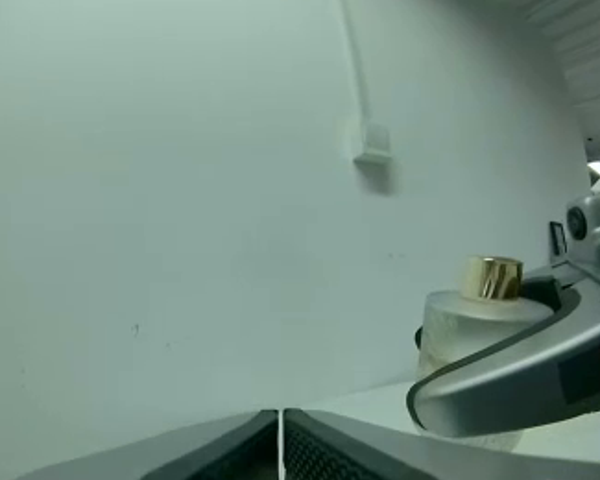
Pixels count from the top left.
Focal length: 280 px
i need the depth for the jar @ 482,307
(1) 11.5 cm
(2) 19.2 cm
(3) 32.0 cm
(1) 11.5 cm
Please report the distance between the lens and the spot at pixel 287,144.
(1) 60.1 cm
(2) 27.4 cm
(1) 60.1 cm
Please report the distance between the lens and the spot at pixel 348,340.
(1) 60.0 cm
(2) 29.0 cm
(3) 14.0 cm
(1) 60.0 cm
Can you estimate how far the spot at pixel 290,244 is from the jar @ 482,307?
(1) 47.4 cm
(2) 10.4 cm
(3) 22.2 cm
(1) 47.4 cm
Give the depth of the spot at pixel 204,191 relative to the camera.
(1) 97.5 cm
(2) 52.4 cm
(2) 52.4 cm
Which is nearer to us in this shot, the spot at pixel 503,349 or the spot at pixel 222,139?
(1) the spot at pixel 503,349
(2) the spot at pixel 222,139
(1) the spot at pixel 503,349
